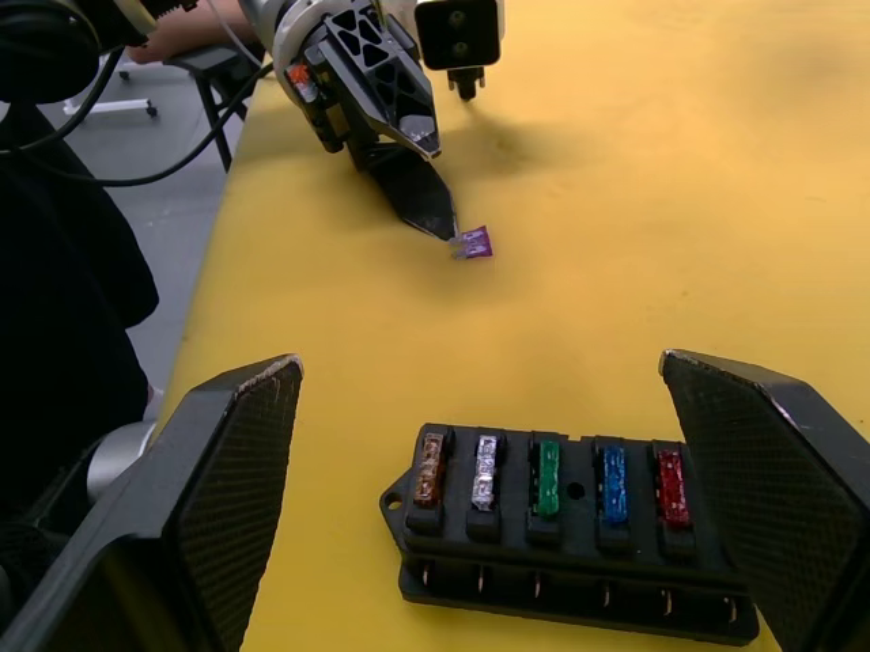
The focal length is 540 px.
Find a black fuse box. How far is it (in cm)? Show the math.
Location: (571, 533)
Edge pixels: (562, 619), (587, 436)
Span in pixels = sqrt((587 - 562)**2 + (619 - 436)**2) = 185 px
True span ~ 5.1 cm
Distance = focal length * true span / span in pixels = 540 * 5.1 / 185 = 14.9 cm
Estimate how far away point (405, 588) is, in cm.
15.3
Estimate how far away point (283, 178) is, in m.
0.314
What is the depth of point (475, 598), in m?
0.150
